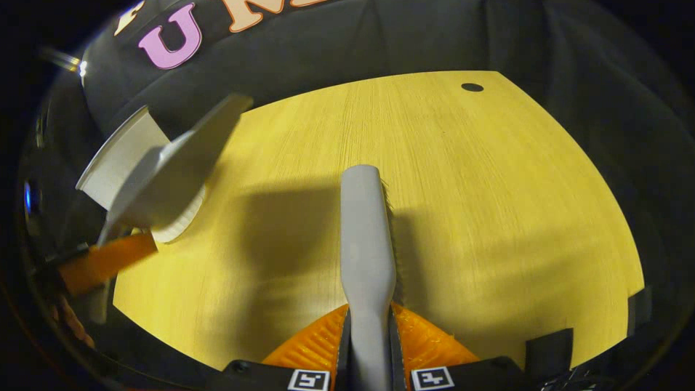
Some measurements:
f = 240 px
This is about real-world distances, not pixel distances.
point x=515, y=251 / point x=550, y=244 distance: 4.2cm
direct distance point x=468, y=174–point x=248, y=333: 28.5cm
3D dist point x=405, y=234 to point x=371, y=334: 12.1cm
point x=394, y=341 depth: 9.0cm
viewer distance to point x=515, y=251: 16.3cm
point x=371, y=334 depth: 9.5cm
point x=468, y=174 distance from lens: 22.9cm
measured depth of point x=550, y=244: 15.5cm
